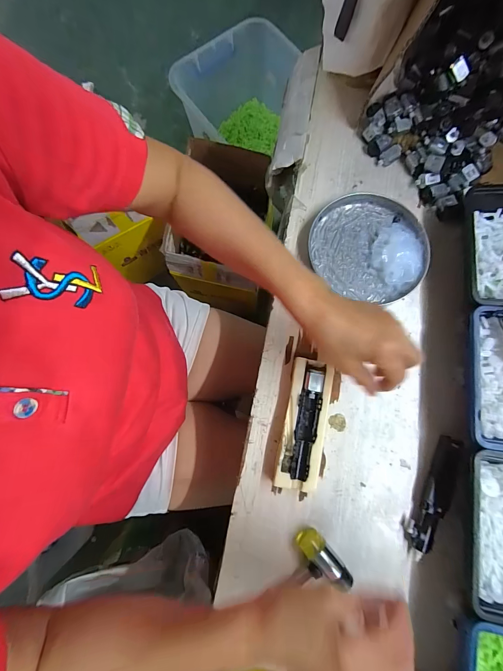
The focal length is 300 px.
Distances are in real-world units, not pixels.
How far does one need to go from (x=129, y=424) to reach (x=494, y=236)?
0.472 meters

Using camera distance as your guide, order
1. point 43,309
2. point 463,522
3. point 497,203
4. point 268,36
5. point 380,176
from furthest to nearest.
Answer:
point 268,36, point 380,176, point 497,203, point 463,522, point 43,309

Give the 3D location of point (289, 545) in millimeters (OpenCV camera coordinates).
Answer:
(41, 223, 315)

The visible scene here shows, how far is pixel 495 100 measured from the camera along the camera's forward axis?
0.358m

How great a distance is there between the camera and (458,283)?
0.370 metres

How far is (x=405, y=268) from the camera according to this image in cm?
35.9

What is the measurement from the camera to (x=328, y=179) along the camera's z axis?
1.324 ft

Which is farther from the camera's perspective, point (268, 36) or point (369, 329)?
point (268, 36)

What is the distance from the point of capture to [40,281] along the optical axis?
0.189 metres

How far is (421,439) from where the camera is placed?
0.350 m

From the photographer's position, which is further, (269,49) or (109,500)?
(269,49)

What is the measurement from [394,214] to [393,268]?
0.079 metres

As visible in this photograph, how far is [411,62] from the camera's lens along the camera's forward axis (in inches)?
16.46

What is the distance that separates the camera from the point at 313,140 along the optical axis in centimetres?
41.7

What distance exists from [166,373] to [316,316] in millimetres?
227

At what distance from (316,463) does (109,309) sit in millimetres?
250

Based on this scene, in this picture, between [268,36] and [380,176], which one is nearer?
[380,176]

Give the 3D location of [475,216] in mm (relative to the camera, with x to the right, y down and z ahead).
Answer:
(270, -142, 353)

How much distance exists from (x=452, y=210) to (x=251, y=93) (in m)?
1.075

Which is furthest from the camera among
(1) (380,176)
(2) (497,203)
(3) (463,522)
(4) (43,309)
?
(1) (380,176)

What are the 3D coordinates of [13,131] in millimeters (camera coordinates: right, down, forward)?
(-123, -105, 161)

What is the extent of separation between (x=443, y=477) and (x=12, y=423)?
392 mm

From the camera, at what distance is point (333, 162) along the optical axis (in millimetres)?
407
